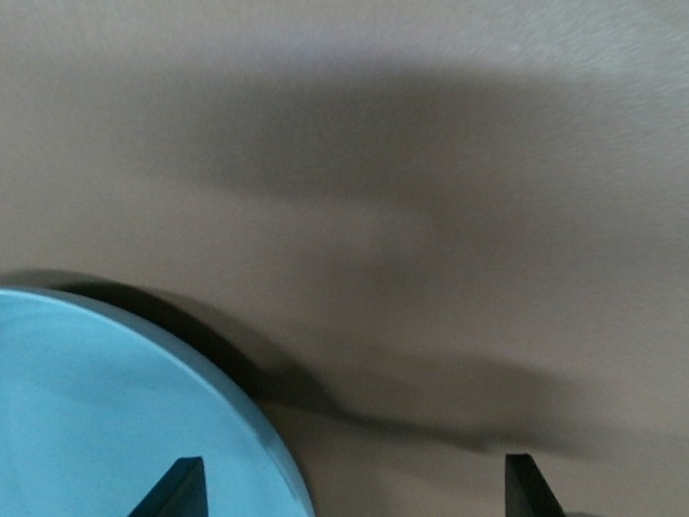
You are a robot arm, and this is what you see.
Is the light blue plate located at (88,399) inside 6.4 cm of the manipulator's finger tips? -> No
